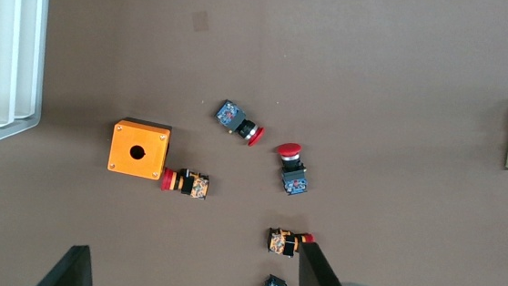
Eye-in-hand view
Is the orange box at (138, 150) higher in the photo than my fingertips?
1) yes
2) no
1) yes
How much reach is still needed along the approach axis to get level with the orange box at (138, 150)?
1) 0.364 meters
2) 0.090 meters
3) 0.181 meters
1) 0.364 meters
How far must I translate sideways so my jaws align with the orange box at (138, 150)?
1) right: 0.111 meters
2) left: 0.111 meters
2) left: 0.111 meters
